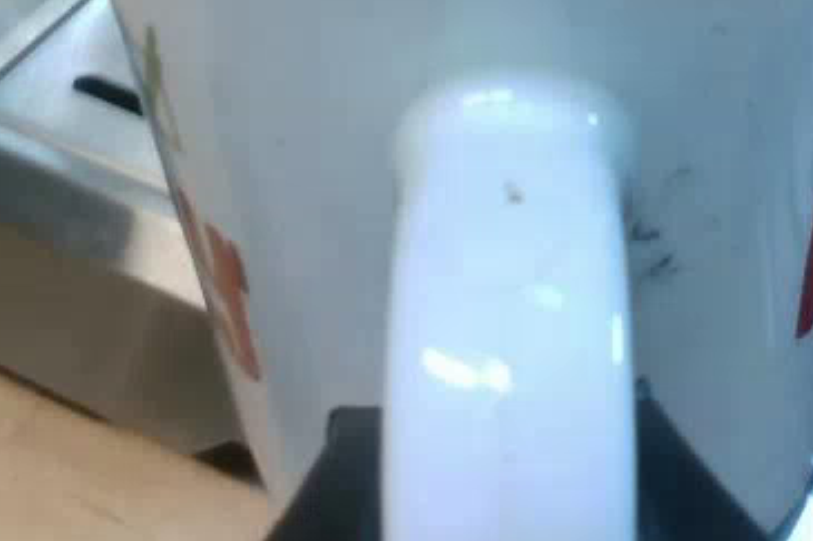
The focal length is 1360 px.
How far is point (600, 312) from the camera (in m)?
0.095
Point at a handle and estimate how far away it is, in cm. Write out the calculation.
Location: (511, 437)
Endpoints: (386, 389), (631, 389)
Size in pixels = 631 - 386 = 245 px
Physical size: about 1.7 cm
Depth = focal length * physical size / size in pixels = 1360 * 1.7 / 245 = 9.4 cm
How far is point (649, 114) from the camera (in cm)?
11.7
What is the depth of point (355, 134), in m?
0.118
